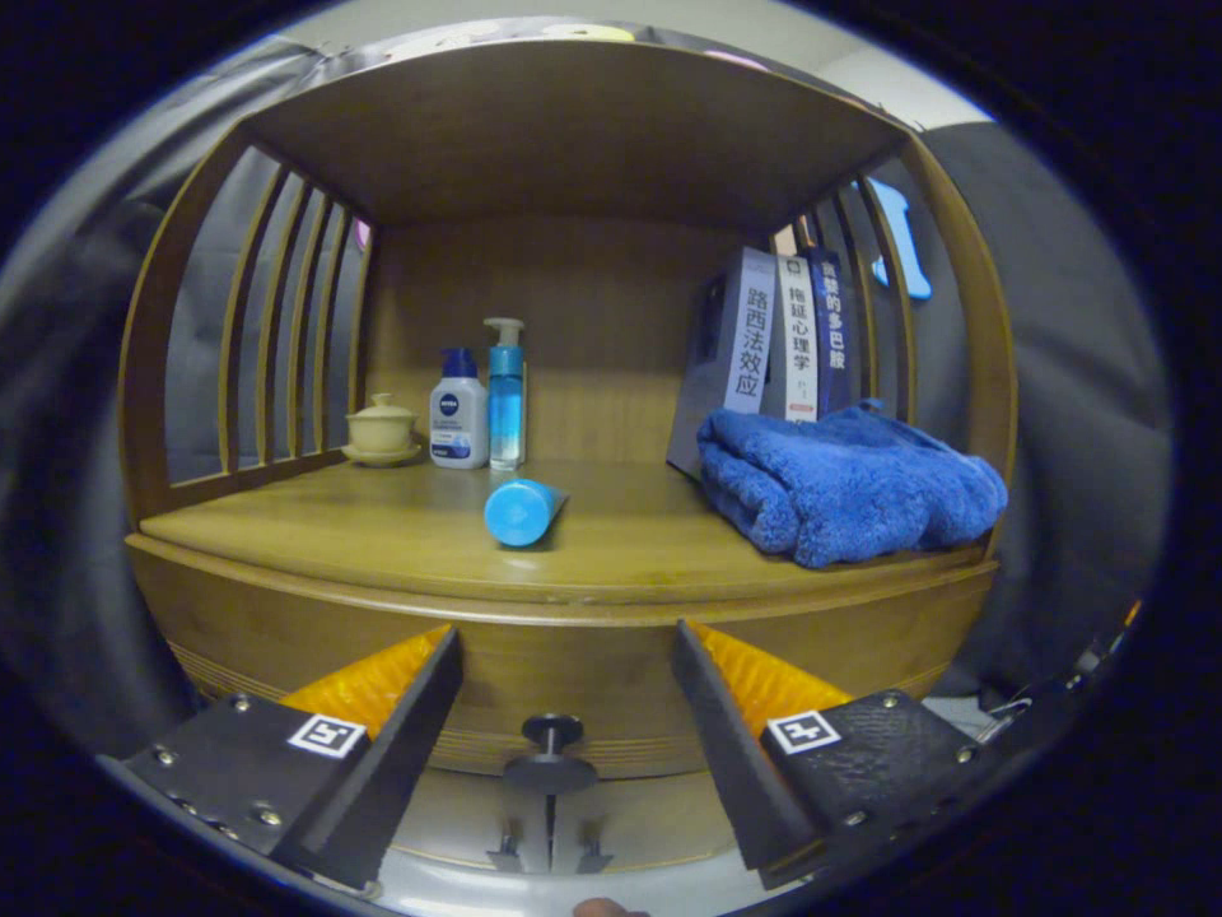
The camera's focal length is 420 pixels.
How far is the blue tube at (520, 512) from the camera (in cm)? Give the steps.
Actual size ≈ 3.4 cm
Edges: (488, 496), (551, 528)
Size in the image = √((551 - 488)² + (528 - 496)²) = 71 px
Depth = focal length × actual size / size in the image = 420 × 3.4 / 71 = 20.1 cm
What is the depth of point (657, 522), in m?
0.250
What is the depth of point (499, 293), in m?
0.478
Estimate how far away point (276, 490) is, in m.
0.278
